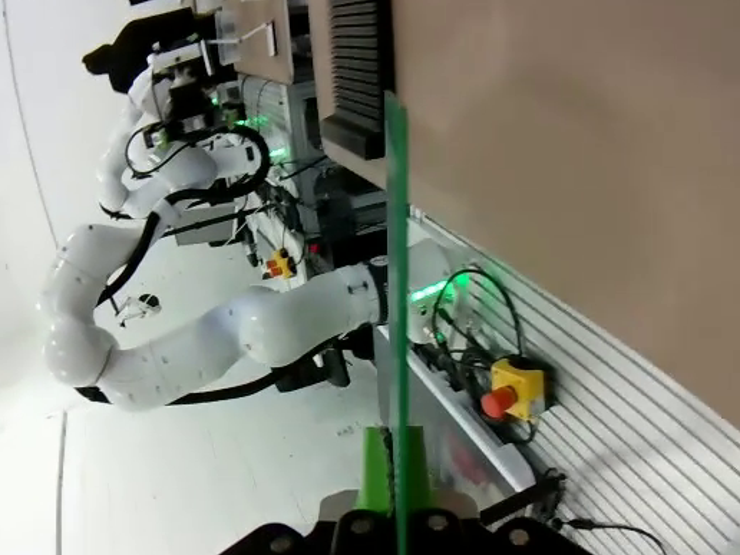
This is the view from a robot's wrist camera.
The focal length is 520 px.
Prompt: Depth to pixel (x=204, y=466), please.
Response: The camera is 319.3 centimeters from pixel (x=204, y=466).

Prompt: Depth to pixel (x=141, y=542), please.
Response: The camera is 263.1 centimeters from pixel (x=141, y=542).

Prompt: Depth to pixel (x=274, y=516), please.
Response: The camera is 285.4 centimeters from pixel (x=274, y=516).

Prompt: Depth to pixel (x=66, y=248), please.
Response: The camera is 77.2 centimeters from pixel (x=66, y=248).

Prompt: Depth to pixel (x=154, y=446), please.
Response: The camera is 332.5 centimeters from pixel (x=154, y=446).

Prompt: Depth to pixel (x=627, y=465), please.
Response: The camera is 59.5 centimeters from pixel (x=627, y=465).

